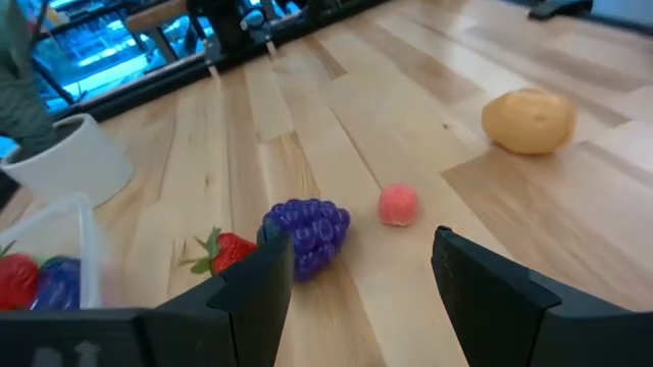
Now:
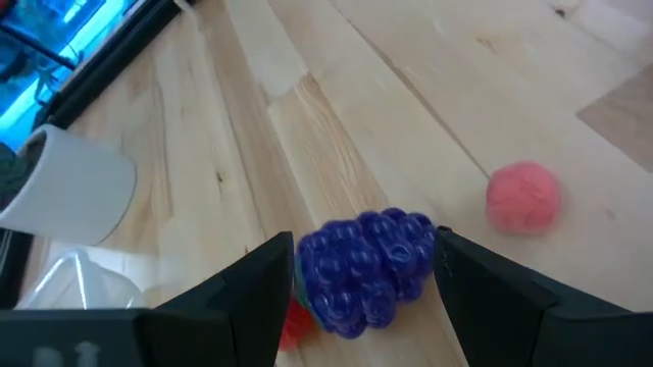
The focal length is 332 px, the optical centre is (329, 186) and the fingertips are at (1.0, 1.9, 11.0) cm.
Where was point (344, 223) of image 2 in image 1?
[290, 208]
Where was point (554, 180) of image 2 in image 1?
[416, 197]
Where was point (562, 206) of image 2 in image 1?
[418, 212]
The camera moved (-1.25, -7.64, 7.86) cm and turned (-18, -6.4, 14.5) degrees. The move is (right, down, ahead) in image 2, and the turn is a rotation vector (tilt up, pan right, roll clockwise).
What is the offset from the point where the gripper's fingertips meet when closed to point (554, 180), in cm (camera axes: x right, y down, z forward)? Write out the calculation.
Same point in image 1: (416, 197)
Lens distortion: small
Without the rotation = (416, 197) rotated by (18, 6.4, -14.5) degrees = (449, 60)
Parallax in y = 60 − 180 = -120 px
Pixels from centre = 60 − 186 = -126 px
Depth = (focal length × move down − pixels from centre × move ahead) ÷ parallax = (332 × (-7.64) − (-126) × 7.86) ÷ (-120) = (-2536.48 − (-990.36)) ÷ (-120) = -1546.12 ÷ (-120) = 12.9 cm
Right of the camera = (x − centre x) × depth ÷ focal length = (554 − 329) × 12.9 ÷ 332 = 8.7 cm
Down from the camera = (y − centre y) × depth ÷ focal length = (180 − 186) × 12.9 ÷ 332 = -0.2 cm
From the fingertips = (right, down, depth) − fingertips = (8.7, -0.2, 12.9) − (1.0, 1.9, 11.0) = (7.7, -2.1, 1.9) cm
Would the fingertips close on that exact spot? no
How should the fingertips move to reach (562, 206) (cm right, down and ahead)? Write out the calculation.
Same point in image 1: (418, 212)
Lens distortion: small
Without the rotation = (418, 212) rotated by (18, 6.4, -14.5) degrees = (453, 76)
Parallax in y = 76 − 206 = -130 px
Pixels from centre = 76 − 186 = -110 px
Depth = (focal length × move down − pixels from centre × move ahead) ÷ parallax = (332 × (-7.64) − (-110) × 7.86) ÷ (-130) = (-2536.48 − (-864.6)) ÷ (-130) = -1671.88 ÷ (-130) = 12.9 cm
Right of the camera = (x − centre x) × depth ÷ focal length = (562 − 329) × 12.9 ÷ 332 = 9.1 cm
Down from the camera = (y − centre y) × depth ÷ focal length = (206 − 186) × 12.9 ÷ 332 = 0.8 cm
From the fingertips = (right, down, depth) − fingertips = (9.1, 0.8, 12.9) − (1.0, 1.9, 11.0) = (8.1, -1.1, 1.9) cm
Would the fingertips close on that exact spot? no
